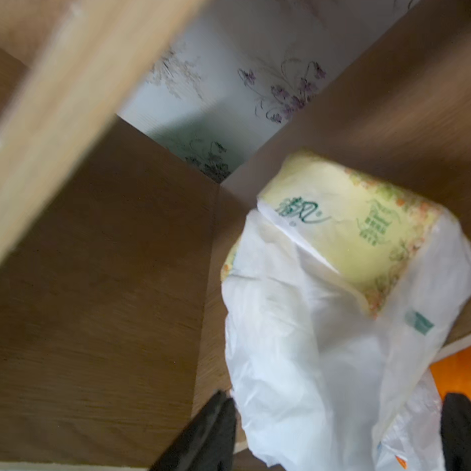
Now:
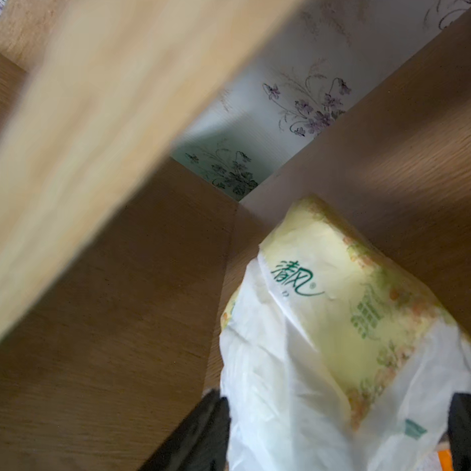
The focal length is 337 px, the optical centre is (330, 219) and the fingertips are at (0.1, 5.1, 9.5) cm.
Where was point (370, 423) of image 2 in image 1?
[387, 312]
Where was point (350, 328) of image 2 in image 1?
[360, 240]
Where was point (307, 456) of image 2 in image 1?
[329, 346]
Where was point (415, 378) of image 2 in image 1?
[425, 269]
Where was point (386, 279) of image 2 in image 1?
[391, 192]
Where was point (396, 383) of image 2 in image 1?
[409, 273]
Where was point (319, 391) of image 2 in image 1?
[336, 293]
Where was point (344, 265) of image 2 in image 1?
[347, 192]
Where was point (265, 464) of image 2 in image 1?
[284, 382]
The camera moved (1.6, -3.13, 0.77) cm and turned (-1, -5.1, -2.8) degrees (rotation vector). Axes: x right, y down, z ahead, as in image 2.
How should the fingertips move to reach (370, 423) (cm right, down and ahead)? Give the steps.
Match in image 1: (387, 312)
Lens distortion: small
Corrected for the turn = (387, 312) rotated by (1, 5.1, 2.8) degrees = (413, 311)
Disparity in y = 311 − 423 = -112 px
Pixels from centre = 311 − 219 = 92 px
Depth = (focal length × move down − pixels from centre × move ahead) / disparity = (337 × (-3.13) − 92 × 0.77) / (-112) = (-1054.81 − 70.84) / (-112) = -1125.65 / (-112) = 10.1 cm
Right of the camera ≈ 1.2 cm
Down from the camera ≈ 5.7 cm
From the fingertips = (right, down, depth) − fingertips = (1.2, 5.7, 10.1) − (0.1, 5.1, 9.5) = (1.1, 0.6, 0.6) cm
Between the fingers? yes
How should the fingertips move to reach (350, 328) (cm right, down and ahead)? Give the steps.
Match in image 1: (360, 240)
Lens distortion: small
Corrected for the turn = (360, 240) rotated by (1, 5.1, 2.8) degrees = (390, 237)
Disparity in y = 237 − 328 = -91 px
Pixels from centre = 237 − 219 = 18 px
Depth = (focal length × move down − pixels from centre × move ahead) / disparity = (337 × (-3.13) − 18 × 0.77) / (-91) = (-1054.81 − 13.86) / (-91) = -1068.67 / (-91) = 11.7 cm
Right of the camera ≈ 0.7 cm
Down from the camera ≈ 3.5 cm
From the fingertips = (right, down, depth) − fingertips = (0.7, 3.5, 11.7) − (0.1, 5.1, 9.5) = (0.6, -1.6, 2.2) cm
Between the fingers? no
